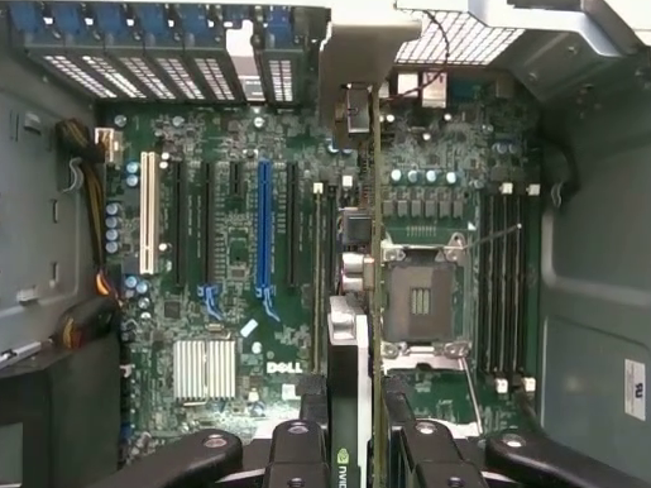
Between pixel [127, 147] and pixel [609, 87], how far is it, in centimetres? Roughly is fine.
approximately 31 cm
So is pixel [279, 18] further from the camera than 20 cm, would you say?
yep
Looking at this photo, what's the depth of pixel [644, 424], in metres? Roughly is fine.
approximately 0.26 m
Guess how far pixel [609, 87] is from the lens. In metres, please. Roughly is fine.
approximately 0.27 m
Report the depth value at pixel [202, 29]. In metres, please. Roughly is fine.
approximately 0.24 m
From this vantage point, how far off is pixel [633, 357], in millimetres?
approximately 269 mm
